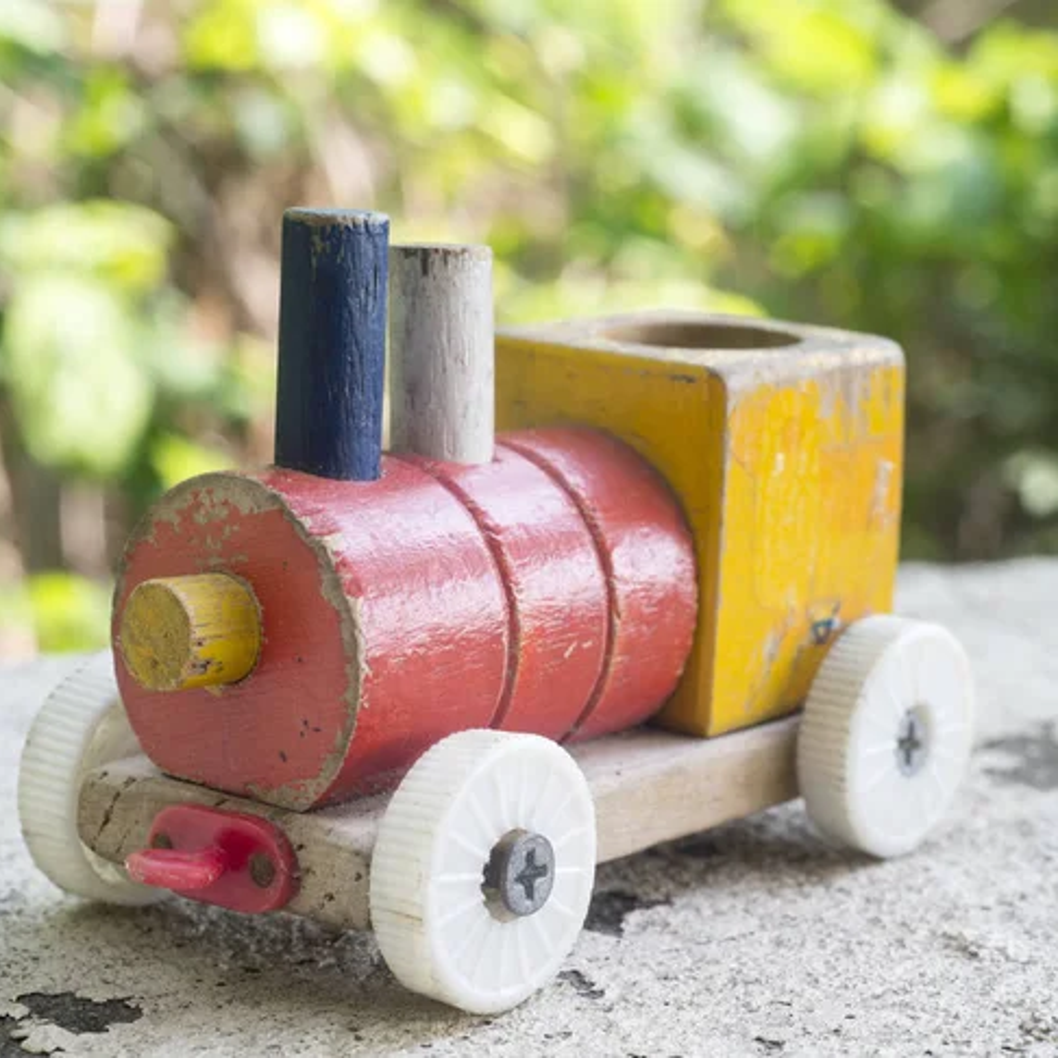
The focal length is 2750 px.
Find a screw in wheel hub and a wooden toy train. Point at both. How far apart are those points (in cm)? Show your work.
Screw in wheel hub: pixel (519, 874), depth ≈ 40.1 cm
Wooden toy train: pixel (503, 621), depth ≈ 42.0 cm
Offset across the image ≈ 3.6 cm
Depth offset = 42.0 − 40.1 = 1.9 cm
Straight-line distance = √(offset across the image² + depth offset²) = √(3.6² + 1.9²) = 4.1 cm
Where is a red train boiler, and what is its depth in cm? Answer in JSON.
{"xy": [406, 612], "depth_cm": 40.5}
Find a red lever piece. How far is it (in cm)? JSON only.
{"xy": [218, 858], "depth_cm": 41.1}
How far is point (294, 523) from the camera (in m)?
0.403
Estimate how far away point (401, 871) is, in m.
0.390
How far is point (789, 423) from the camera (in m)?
0.459
